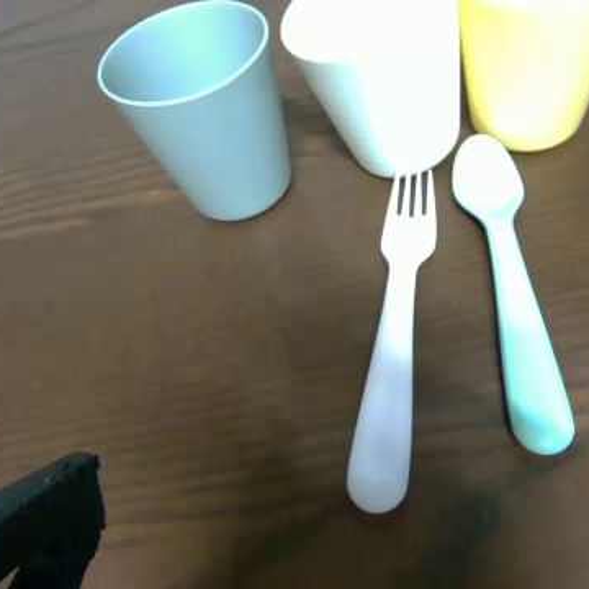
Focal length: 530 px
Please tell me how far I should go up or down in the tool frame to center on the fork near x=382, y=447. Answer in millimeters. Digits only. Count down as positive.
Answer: 62
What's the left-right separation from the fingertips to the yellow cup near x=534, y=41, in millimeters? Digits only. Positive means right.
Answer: 77
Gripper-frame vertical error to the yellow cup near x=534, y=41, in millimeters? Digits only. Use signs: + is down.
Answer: -70
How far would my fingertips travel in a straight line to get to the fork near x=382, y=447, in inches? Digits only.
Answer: 3.9
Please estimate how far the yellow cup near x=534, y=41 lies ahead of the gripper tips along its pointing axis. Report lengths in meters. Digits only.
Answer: 0.171
